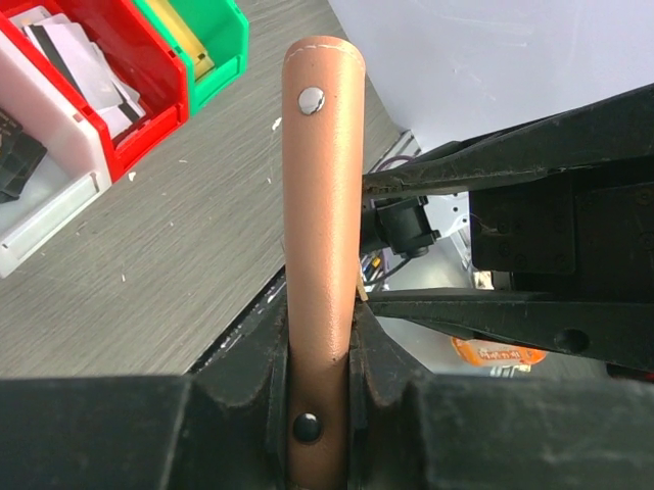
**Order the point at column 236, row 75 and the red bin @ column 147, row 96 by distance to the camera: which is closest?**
red bin @ column 147, row 96

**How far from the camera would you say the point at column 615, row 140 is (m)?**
0.133

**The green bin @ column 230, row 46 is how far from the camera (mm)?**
525

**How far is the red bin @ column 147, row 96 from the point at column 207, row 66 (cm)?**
10.7

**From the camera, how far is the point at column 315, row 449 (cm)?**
9.8

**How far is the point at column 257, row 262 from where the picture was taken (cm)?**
54.5

